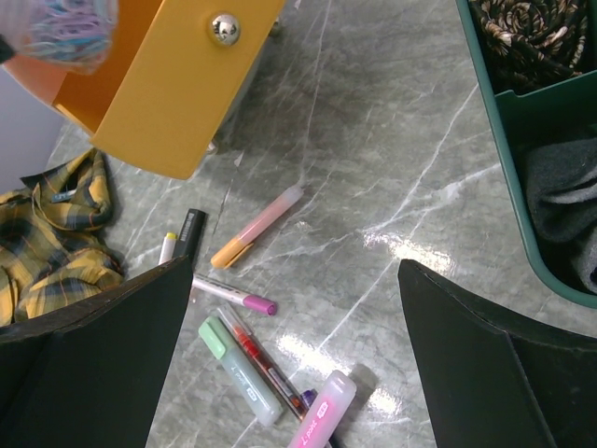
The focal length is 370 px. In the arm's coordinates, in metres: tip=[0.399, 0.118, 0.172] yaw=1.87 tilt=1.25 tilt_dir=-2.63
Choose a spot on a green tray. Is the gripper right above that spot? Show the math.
Green tray: pixel (539, 116)
Spot straight below the gripper: (413, 301)
Offset right in the picture ≈ 0.100 m
Offset up in the picture ≈ 0.101 m
Picture right, in the arm's axes = (cos(yaw), sin(yaw)) = (cos(1.87), sin(1.87)) = (-0.295, 0.956)
Picture up, in the arm's axes = (-sin(yaw), cos(yaw)) = (-0.956, -0.295)
Move = offset right * picture right + offset up * picture up = 0.100 * (-0.295, 0.956) + 0.101 * (-0.956, -0.295) = (-0.126, 0.066) m
Goal = tip + move = (0.399, 0.118) + (-0.126, 0.066) = (0.273, 0.184) m
Distance to move = sqrt((-0.126)^2 + 0.066^2) = 0.142 m
Lined up (within 0.02 m)? 0.142 >= 0.02, so no
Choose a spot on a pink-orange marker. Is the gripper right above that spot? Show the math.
Pink-orange marker: pixel (239, 245)
Spot straight below the gripper: (413, 301)
Offset right in the picture ≈ -0.158 m
Offset up in the picture ≈ 0.060 m
Picture right, in the arm's axes = (cos(yaw), sin(yaw)) = (cos(1.87), sin(1.87)) = (-0.295, 0.956)
Picture up, in the arm's axes = (-sin(yaw), cos(yaw)) = (-0.956, -0.295)
Move = offset right * picture right + offset up * picture up = -0.158 * (-0.295, 0.956) + 0.060 * (-0.956, -0.295) = (-0.011, -0.169) m
Goal = tip + move = (0.399, 0.118) + (-0.011, -0.169) = (0.388, -0.051) m
Distance to move = sqrt((-0.011)^2 + (-0.169)^2) = 0.169 m
Lined up (within 0.02 m)? 0.169 >= 0.02, so no
